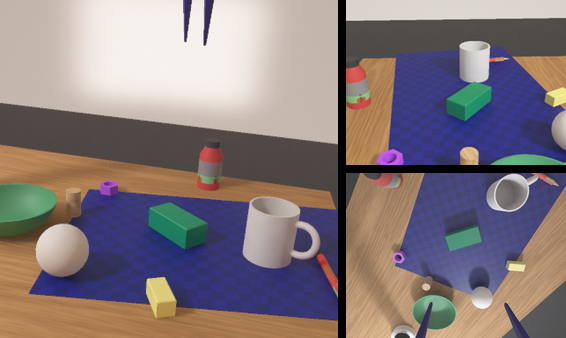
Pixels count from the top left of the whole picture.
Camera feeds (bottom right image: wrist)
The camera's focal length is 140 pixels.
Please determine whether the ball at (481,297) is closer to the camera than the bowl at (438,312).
yep
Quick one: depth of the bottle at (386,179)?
about 11.0 inches
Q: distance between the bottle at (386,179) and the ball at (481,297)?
about 14.7 inches
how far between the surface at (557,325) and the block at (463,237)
about 81.3 inches
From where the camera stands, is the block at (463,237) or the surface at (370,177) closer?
the surface at (370,177)
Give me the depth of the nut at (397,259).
about 16.2 inches
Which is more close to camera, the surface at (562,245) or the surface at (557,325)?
the surface at (562,245)
